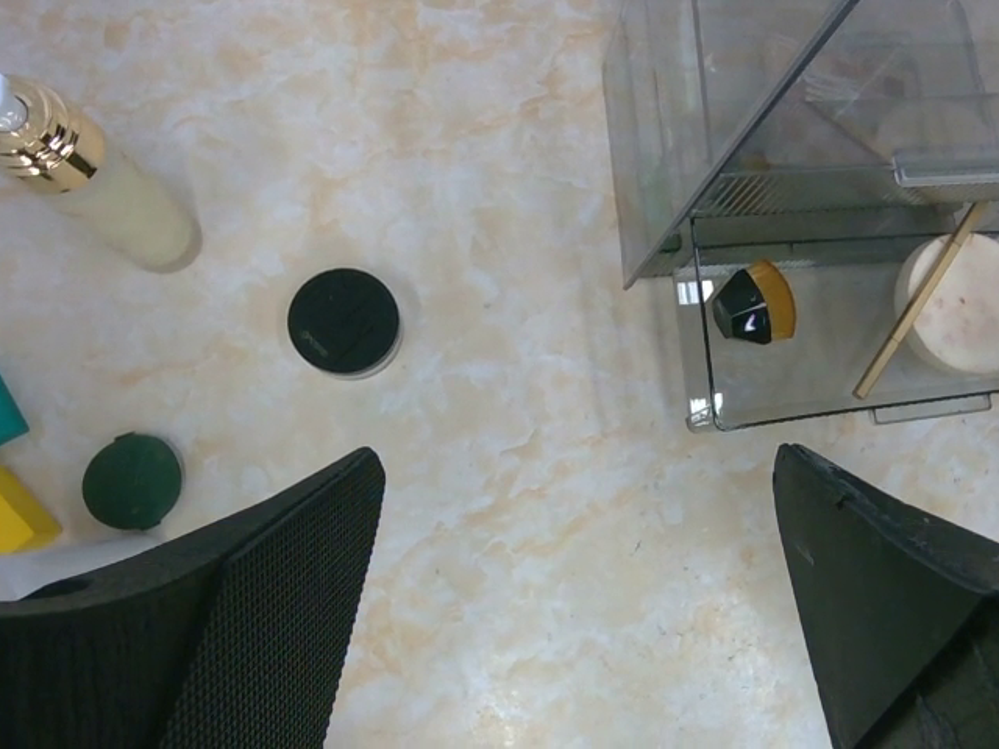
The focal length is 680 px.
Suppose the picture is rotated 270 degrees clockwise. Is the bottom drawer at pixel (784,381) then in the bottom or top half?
Top
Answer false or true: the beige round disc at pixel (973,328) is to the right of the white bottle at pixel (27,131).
True
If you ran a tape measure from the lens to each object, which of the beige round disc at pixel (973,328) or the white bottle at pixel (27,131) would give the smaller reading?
The white bottle
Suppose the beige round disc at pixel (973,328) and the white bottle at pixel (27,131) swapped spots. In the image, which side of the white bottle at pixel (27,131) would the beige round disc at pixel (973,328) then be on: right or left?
Left
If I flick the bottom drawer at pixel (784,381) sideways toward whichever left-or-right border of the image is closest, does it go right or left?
Right
